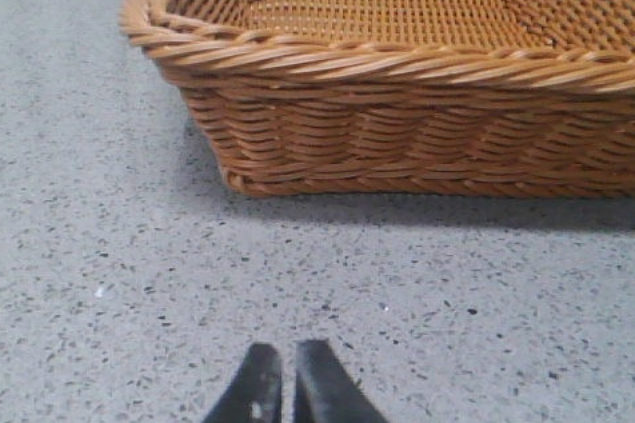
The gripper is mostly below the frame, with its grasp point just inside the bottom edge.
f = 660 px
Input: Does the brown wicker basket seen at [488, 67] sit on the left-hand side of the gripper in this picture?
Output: No.
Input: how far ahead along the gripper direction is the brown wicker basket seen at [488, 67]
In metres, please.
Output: 0.089 metres.
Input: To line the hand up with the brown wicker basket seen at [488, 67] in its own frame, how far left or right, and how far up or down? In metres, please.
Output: Right: 0.058 metres; up: 0.051 metres.
